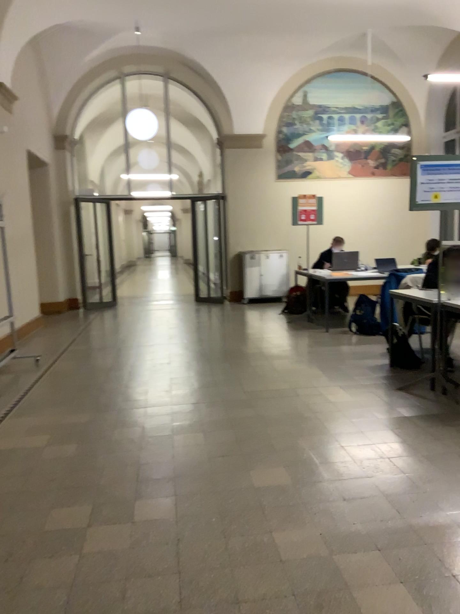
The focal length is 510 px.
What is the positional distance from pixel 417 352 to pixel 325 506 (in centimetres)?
263

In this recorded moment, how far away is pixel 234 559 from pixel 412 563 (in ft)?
2.22

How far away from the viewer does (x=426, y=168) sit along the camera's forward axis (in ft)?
12.4

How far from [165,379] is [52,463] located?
166 cm

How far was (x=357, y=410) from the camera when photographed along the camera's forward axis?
3.64 m

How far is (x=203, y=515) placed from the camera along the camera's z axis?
2.33 meters

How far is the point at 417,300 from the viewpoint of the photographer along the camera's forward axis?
14.1ft

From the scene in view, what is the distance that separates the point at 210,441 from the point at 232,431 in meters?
0.20

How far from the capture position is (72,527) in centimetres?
229

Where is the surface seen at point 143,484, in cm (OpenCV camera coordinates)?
(-44, 96, 265)

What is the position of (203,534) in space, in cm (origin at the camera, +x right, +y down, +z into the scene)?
(-11, 100, 218)

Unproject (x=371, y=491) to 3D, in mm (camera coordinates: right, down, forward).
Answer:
(693, 931, 2488)

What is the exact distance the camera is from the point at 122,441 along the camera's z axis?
3.22 metres

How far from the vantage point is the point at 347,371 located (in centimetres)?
461

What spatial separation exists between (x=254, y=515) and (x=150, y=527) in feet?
1.51

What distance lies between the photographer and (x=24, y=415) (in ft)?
12.3

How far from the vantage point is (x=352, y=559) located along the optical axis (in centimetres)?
198
